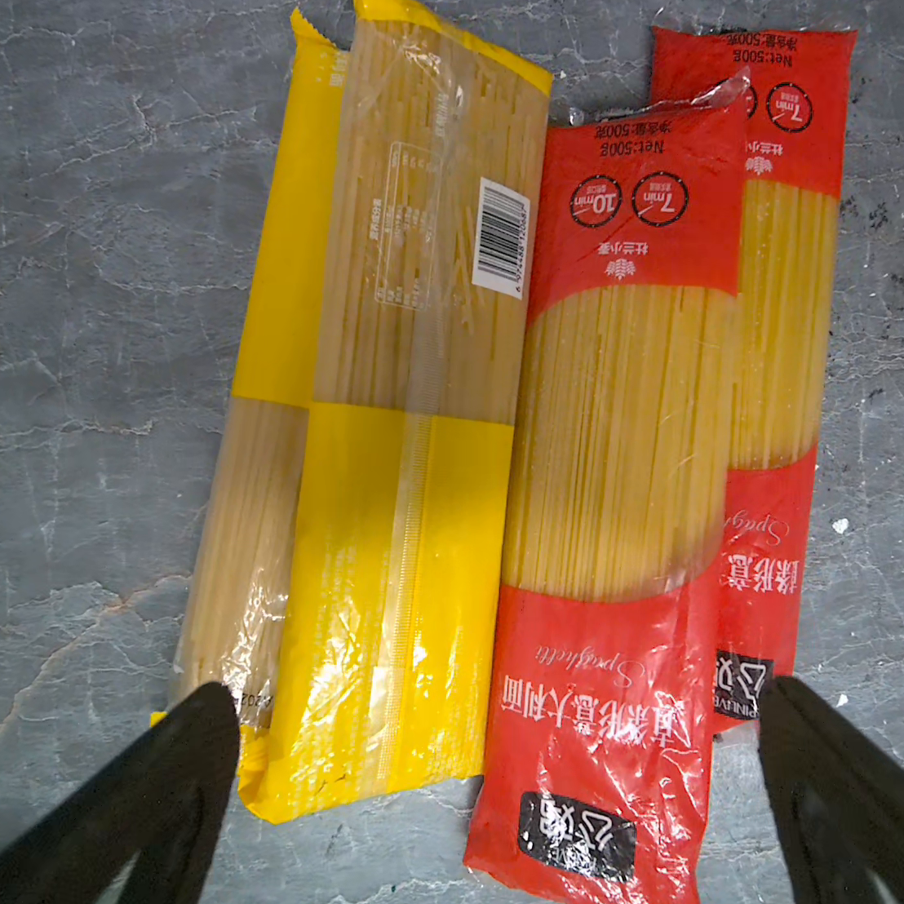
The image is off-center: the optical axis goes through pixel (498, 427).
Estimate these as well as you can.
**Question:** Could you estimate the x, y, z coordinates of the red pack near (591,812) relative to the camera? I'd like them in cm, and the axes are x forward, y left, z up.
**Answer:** (18.8, -3.2, -12.8)

